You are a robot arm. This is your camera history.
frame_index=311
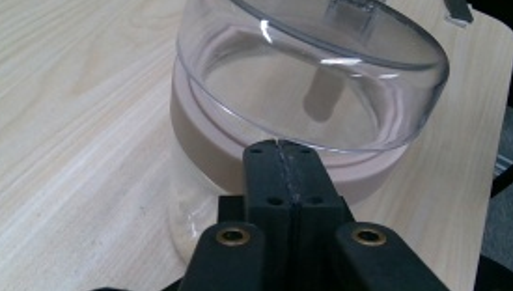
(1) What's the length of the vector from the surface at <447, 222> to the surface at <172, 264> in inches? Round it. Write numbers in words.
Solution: Six inches
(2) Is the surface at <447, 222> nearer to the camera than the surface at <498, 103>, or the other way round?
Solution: The surface at <447, 222>
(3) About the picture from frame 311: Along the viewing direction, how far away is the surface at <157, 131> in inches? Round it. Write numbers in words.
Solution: Nine inches
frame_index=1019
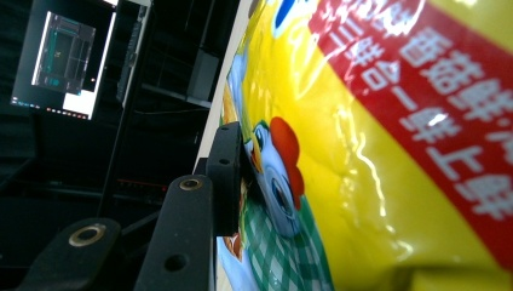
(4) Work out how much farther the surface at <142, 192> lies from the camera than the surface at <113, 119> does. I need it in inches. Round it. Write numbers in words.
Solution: Twelve inches
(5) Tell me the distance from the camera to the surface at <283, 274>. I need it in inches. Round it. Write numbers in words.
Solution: Three inches
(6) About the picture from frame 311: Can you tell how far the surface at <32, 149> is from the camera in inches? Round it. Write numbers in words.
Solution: Eight inches
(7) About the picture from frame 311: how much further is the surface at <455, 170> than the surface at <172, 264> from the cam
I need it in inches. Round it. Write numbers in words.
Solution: Three inches
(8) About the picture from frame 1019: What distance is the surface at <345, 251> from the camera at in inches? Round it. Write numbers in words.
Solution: Two inches
